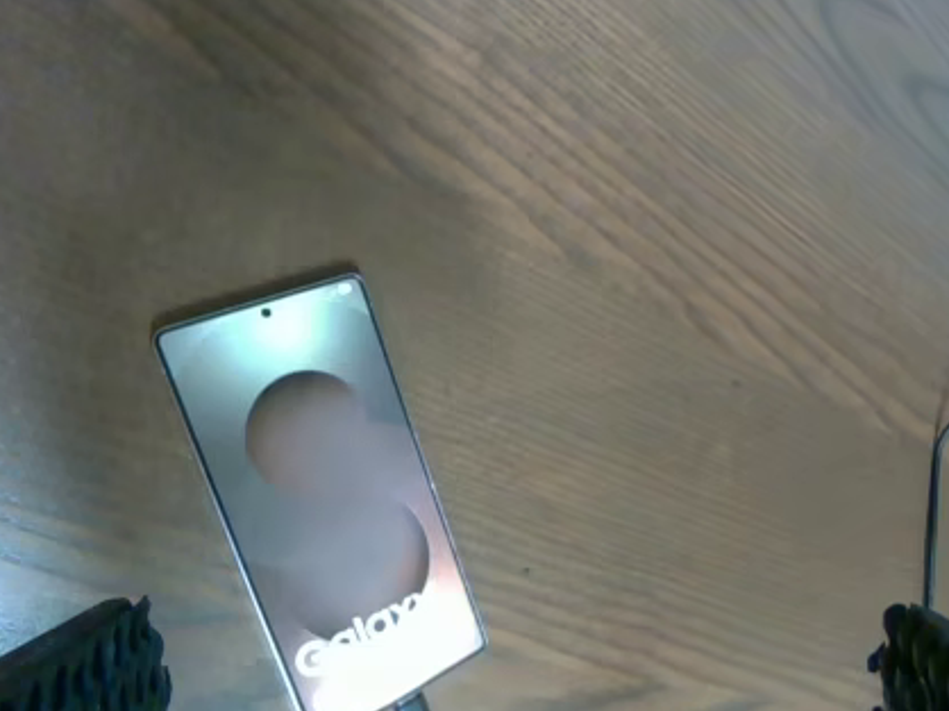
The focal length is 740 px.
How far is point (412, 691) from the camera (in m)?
0.291
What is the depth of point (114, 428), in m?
0.245
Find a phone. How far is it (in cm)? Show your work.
Position in the image: (280, 373)
Edge pixels: (255, 303), (394, 700)
Size in pixels = √((394 - 255)² + (700 - 303)²) = 421 px
Real size ≈ 16.0 cm
Distance from the camera = focal length · real size / size in pixels = 740 · 16.0 / 421 = 28.1 cm
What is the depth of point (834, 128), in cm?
47.0
